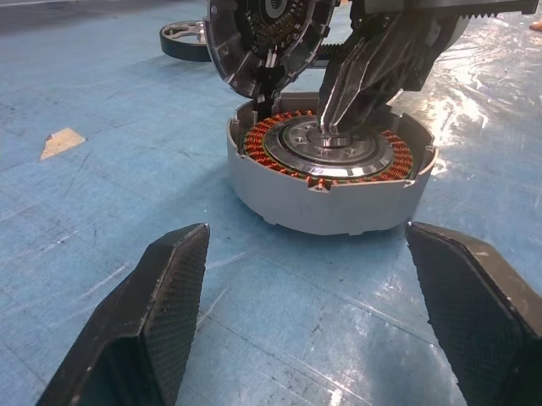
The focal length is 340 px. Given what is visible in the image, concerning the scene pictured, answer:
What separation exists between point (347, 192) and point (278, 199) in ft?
0.085

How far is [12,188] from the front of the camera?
0.172 meters

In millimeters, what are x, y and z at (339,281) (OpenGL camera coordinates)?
(27, -30, -134)

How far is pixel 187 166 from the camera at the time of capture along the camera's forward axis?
18.9cm

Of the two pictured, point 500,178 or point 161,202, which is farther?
point 500,178

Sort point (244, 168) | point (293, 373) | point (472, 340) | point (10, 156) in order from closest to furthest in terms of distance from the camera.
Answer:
point (472, 340)
point (293, 373)
point (244, 168)
point (10, 156)

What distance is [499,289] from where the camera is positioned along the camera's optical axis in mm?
64

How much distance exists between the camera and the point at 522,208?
0.176 meters

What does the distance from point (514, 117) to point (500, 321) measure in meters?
0.265

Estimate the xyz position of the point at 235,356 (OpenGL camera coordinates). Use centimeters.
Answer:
(-1.2, -5.0, -10.9)

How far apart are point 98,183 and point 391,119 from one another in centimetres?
15.5

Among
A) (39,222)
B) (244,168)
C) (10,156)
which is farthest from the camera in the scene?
(10,156)

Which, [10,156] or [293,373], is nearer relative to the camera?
[293,373]

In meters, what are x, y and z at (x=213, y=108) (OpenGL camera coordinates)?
(-0.044, 0.074, -0.251)

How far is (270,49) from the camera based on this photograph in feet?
0.535

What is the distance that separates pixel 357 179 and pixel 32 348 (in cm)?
13.1

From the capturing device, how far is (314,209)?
0.124 m

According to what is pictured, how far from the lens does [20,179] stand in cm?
17.6

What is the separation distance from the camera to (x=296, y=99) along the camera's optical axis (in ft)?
0.586

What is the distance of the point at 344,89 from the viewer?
13.8cm

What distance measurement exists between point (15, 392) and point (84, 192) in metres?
0.095

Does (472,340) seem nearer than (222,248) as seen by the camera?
Yes

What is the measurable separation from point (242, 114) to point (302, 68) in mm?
41
